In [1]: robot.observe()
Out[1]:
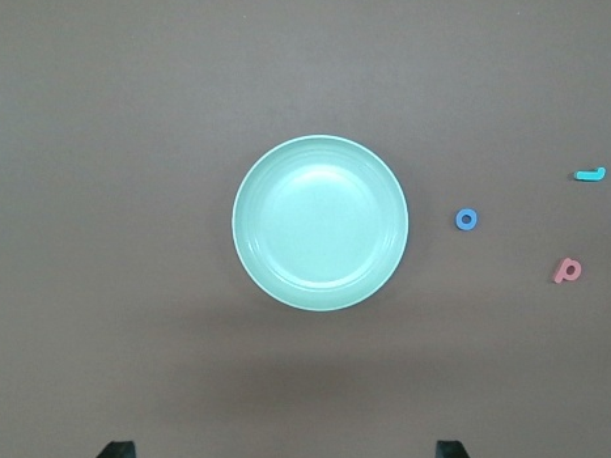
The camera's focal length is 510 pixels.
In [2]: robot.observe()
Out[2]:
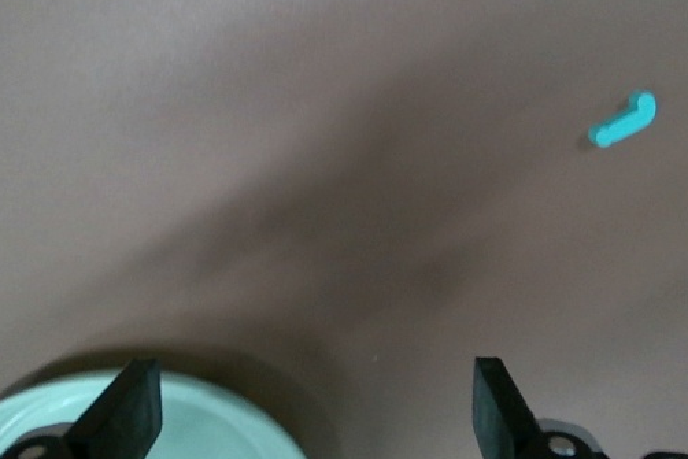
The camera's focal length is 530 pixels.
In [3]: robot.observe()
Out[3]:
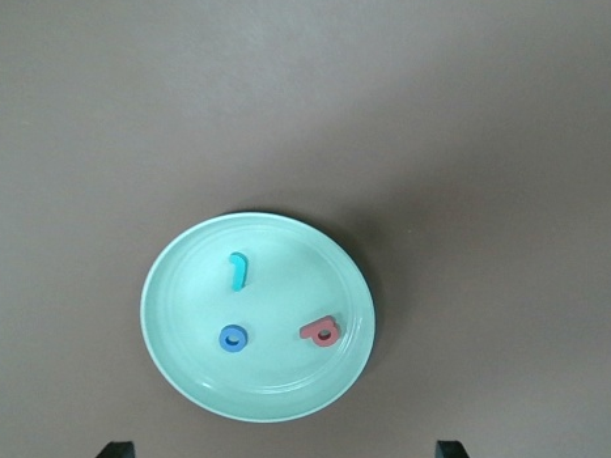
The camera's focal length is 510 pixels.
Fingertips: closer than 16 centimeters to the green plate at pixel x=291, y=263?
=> no
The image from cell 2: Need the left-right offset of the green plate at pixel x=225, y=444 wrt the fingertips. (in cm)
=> left by 5.4 centimeters
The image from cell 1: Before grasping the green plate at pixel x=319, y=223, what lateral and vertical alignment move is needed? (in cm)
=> right by 1.0 centimeters / up by 6.8 centimeters
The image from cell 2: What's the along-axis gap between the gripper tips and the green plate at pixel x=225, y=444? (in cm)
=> 9.6 centimeters
